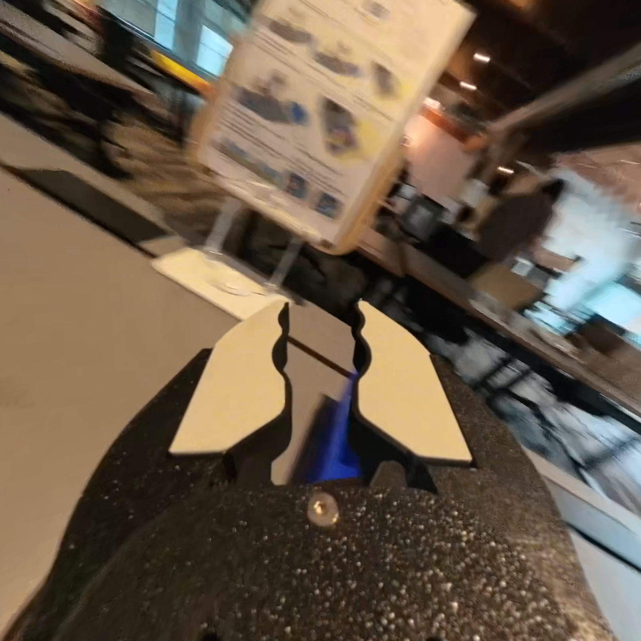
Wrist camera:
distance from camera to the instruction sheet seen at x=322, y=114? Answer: 44.5 centimetres.
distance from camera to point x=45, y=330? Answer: 30.1 centimetres.
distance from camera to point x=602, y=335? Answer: 195.5 centimetres.
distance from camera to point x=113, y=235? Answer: 48.8 centimetres.
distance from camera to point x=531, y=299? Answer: 164.3 centimetres.
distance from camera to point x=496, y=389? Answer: 221.5 centimetres.
